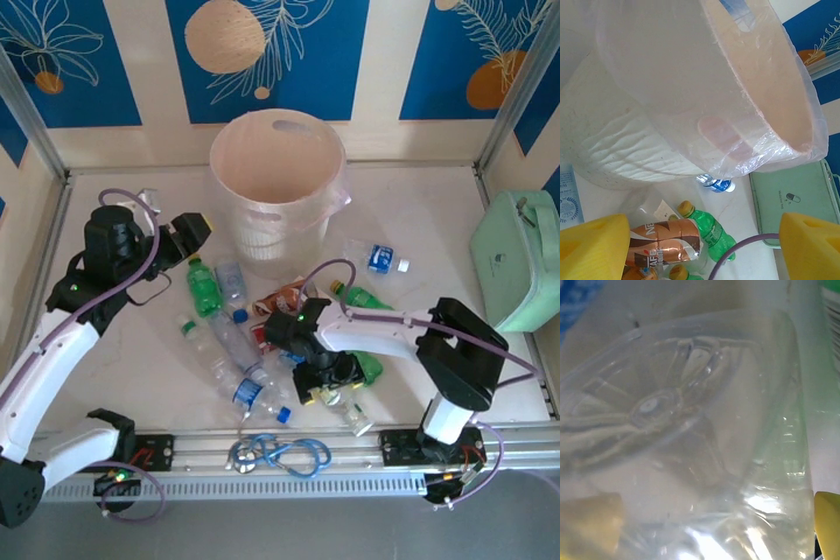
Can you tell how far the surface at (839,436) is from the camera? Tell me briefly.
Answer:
The surface at (839,436) sits about 11.9cm away.
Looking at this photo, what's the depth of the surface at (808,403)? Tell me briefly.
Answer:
Close to 10.2cm.
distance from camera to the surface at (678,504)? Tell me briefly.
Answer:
The camera is 14.8cm from the surface at (678,504).
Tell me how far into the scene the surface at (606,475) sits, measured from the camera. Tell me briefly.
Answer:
I'd say 13.1cm.
